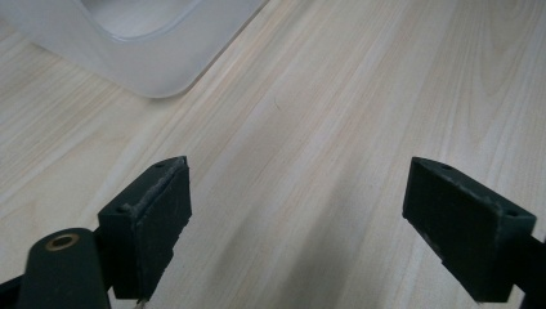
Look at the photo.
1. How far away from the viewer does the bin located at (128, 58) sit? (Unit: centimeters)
12.7 cm
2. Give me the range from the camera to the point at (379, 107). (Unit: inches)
6.6 in
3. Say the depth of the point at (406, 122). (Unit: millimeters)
163 mm
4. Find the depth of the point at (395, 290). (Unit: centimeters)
12.3 cm
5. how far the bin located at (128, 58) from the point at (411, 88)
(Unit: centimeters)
16.1 cm
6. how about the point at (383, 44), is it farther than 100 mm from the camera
yes
